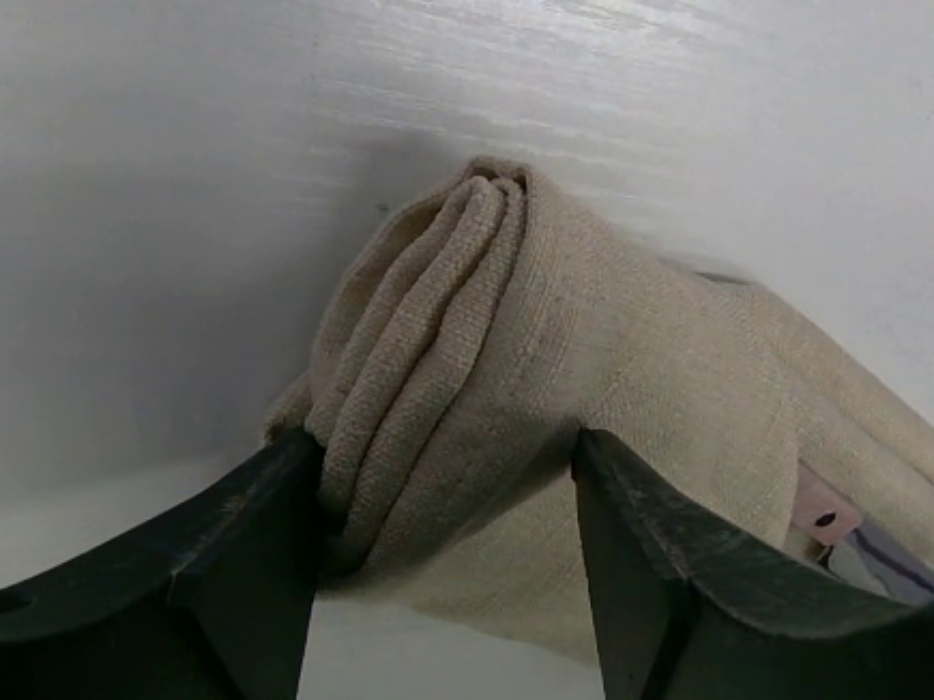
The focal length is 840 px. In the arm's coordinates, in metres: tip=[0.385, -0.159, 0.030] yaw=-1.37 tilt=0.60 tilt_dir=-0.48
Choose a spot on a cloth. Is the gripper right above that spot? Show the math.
Cloth: pixel (494, 323)
Going straight down, the gripper lands at: (451, 442)
Offset right in the picture: about 0.004 m
Offset up in the picture: about 0.028 m
Picture right, in the arm's axes = (cos(yaw), sin(yaw)) = (cos(-1.37), sin(-1.37)) = (0.199, -0.980)
Picture up, in the arm's axes = (-sin(yaw), cos(yaw)) = (0.980, 0.199)
Move = offset right * picture right + offset up * picture up = 0.004 * (0.199, -0.980) + 0.028 * (0.980, 0.199) = (0.028, 0.002) m
Goal = tip + move = (0.385, -0.159) + (0.028, 0.002) = (0.413, -0.157) m
Length of the move = sqrt(0.028^2 + 0.002^2) = 0.028 m
Lined up (within 0.02 m)? 0.028 >= 0.02, so no
